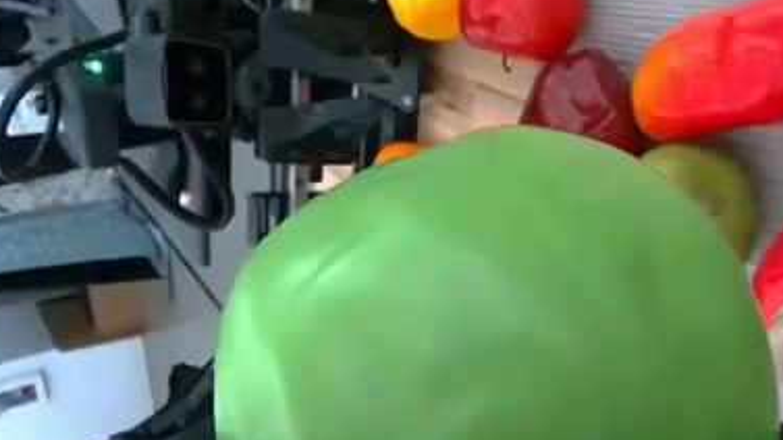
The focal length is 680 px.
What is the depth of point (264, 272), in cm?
8.3
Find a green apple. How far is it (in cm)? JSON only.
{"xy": [499, 391], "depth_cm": 7.2}
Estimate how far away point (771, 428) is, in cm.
8.4
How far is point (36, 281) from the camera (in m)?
3.428
